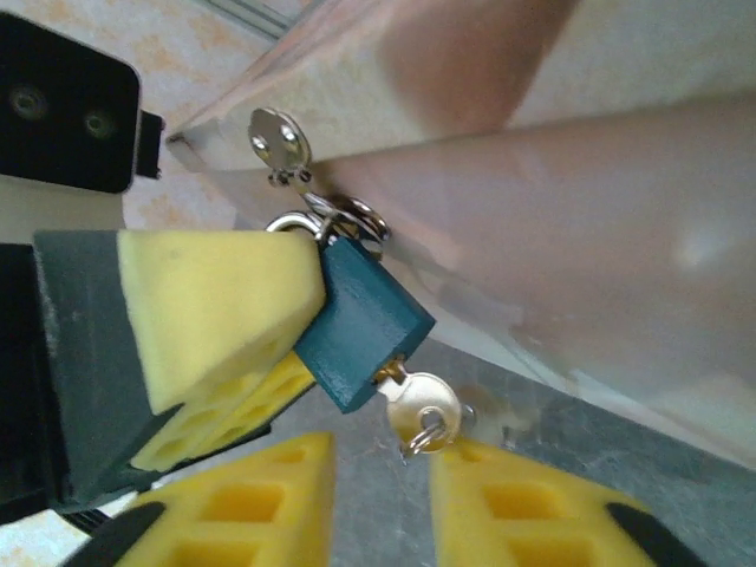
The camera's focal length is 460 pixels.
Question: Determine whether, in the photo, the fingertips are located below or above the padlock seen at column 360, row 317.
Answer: below

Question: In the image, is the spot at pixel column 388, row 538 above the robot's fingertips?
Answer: no

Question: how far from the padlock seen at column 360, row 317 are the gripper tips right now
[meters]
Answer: approx 0.030m

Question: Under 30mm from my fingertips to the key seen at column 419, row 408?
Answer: yes

